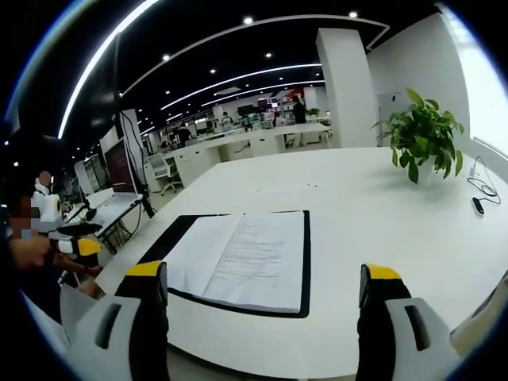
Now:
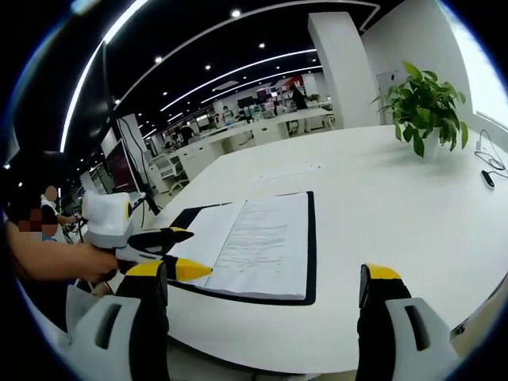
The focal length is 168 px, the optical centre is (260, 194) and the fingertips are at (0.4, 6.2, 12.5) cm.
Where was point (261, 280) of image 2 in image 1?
[258, 293]
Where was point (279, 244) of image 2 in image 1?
[275, 260]
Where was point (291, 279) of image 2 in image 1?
[286, 293]
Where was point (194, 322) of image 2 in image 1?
[191, 329]
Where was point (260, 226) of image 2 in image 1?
[258, 241]
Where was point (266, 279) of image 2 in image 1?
[263, 293]
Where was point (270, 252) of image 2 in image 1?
[267, 267]
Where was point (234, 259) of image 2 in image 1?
[232, 271]
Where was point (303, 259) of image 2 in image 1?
[298, 276]
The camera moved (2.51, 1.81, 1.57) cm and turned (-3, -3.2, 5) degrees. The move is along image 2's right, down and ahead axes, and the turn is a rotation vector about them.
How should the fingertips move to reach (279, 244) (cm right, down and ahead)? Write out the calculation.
In image 1: (275, 260)
Lens distortion: too large to triangulate
Depth ≈ 31.8 cm
Right of the camera ≈ 3.6 cm
Down from the camera ≈ 9.8 cm
From the fingertips = (right, down, depth) − fingertips = (3.6, 9.8, 31.8) − (0.4, 6.2, 12.5) = (3.2, 3.6, 19.3) cm
Between the fingers? no
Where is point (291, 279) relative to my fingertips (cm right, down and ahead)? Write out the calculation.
In image 1: (286, 293)
Lens distortion: too large to triangulate
Depth ≈ 24.1 cm
Right of the camera ≈ 5.0 cm
Down from the camera ≈ 13.6 cm
From the fingertips = (right, down, depth) − fingertips = (5.0, 13.6, 24.1) − (0.4, 6.2, 12.5) = (4.6, 7.4, 11.6) cm
Between the fingers? no
